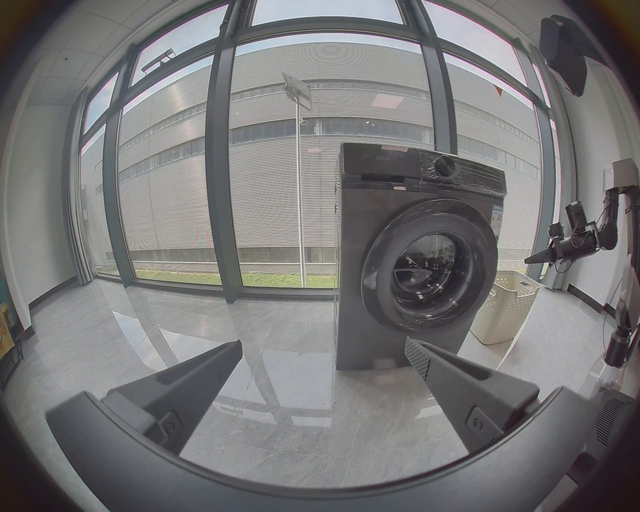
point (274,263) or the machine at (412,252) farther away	Point (274,263).
